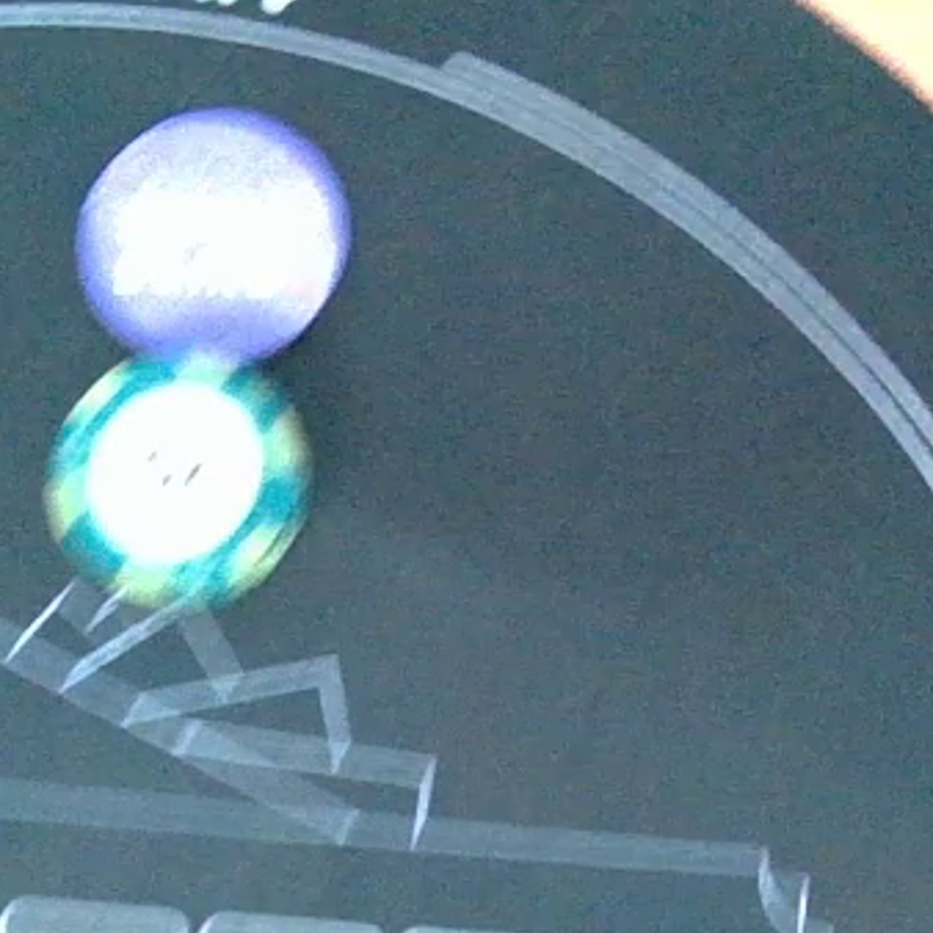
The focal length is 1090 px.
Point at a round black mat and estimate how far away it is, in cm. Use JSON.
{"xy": [749, 520], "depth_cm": 20.8}
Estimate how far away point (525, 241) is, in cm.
20.8
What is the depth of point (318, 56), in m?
0.21
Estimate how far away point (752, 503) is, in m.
0.21
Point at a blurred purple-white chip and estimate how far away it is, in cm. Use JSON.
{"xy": [216, 236], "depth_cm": 19.7}
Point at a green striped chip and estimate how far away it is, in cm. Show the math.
Location: (175, 470)
Edge pixels: (106, 590), (252, 371)
Apparent size = √((252 - 106)² + (590 - 371)²) = 263 px
Real size ≈ 4.4 cm
Depth = focal length × real size / apparent size = 1090 × 4.4 / 263 = 18.2 cm
